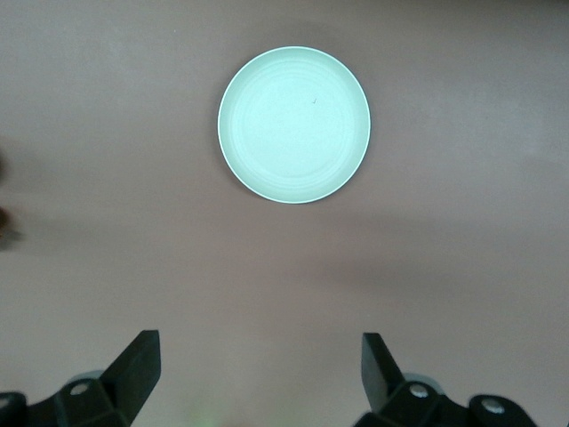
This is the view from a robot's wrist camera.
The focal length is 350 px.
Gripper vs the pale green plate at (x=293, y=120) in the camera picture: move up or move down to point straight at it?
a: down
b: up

b

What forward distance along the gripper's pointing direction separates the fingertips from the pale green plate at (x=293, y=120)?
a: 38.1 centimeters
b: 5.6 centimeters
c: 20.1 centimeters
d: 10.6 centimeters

a

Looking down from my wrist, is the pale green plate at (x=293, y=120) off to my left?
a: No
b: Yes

a

